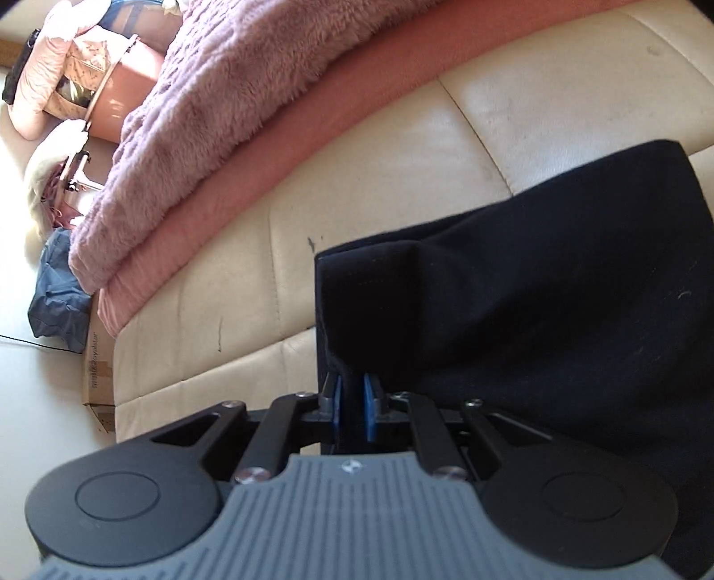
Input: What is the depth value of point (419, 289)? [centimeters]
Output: 15 centimetres
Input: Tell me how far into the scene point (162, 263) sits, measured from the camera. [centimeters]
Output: 46 centimetres
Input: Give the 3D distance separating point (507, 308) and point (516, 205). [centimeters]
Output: 5 centimetres
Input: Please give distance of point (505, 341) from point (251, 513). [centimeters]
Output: 12 centimetres
